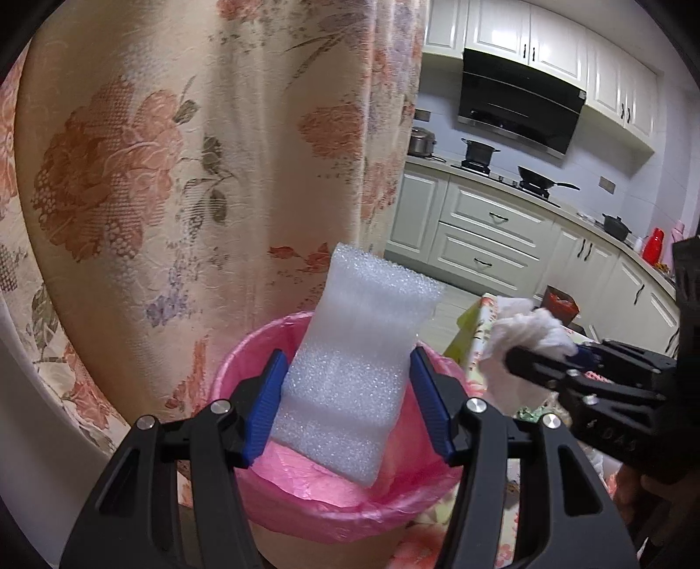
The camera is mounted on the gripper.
Question: Compute the depth of the spot at pixel (514, 238) in camera coordinates.
Answer: 4.8 feet.

Question: The spot at pixel (436, 67) is how far from the camera?
Answer: 4.9 feet.

Question: Along the viewing direction, how far away is the spot at pixel (572, 202)?
Answer: 5.0 feet.

Question: Which sits closer to the camera, the spot at pixel (248, 349) or the spot at pixel (390, 392), in this frame?
Answer: The spot at pixel (390, 392).

Question: The spot at pixel (320, 378) is how far from the camera?
Answer: 0.4 feet.

Question: Less than 8 feet between the lens and the spot at pixel (446, 328)? Reply YES or NO.
Answer: YES.

